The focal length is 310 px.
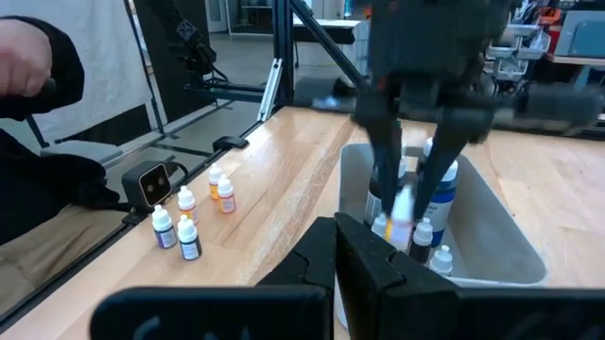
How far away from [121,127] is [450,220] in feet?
8.252

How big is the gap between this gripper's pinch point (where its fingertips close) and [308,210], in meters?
0.270

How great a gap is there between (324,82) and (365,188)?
182 mm

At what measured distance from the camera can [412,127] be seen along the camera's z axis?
60.6cm

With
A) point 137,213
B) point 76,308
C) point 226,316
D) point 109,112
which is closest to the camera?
point 226,316

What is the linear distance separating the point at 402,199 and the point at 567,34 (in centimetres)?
225.4

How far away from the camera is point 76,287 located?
0.276 metres

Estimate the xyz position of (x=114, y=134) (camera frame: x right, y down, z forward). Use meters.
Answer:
(-1.403, -0.278, 2.248)

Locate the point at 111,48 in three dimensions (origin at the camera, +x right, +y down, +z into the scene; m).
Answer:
(-1.367, -0.875, 2.142)

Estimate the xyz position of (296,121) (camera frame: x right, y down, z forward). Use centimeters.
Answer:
(-1.6, -10.5, 63.7)

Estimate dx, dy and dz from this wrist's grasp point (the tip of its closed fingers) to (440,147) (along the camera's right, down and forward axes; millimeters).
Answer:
(75, -34, 82)

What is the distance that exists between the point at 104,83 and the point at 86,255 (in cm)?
227.9

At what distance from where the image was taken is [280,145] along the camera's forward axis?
1.751 feet

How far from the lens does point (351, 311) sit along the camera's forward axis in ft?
0.269

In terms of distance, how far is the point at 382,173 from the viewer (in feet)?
0.716

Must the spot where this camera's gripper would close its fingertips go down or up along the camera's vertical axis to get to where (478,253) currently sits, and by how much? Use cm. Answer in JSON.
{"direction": "down", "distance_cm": 5.5}

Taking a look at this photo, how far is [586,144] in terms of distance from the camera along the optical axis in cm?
54.0

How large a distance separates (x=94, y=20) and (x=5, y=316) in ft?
7.840

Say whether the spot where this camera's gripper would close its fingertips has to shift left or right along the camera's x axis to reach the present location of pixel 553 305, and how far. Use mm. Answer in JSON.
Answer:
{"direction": "right", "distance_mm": 18}

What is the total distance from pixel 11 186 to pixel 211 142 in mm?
1933

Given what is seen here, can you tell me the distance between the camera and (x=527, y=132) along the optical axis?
0.586 meters

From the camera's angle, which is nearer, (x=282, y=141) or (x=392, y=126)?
(x=392, y=126)

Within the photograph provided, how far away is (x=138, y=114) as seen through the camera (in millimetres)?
2408

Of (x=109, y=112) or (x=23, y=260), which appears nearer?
(x=23, y=260)

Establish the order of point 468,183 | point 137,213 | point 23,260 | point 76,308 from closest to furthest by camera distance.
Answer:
point 76,308
point 468,183
point 137,213
point 23,260

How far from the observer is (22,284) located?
19.76 inches

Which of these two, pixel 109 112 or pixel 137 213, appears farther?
pixel 109 112
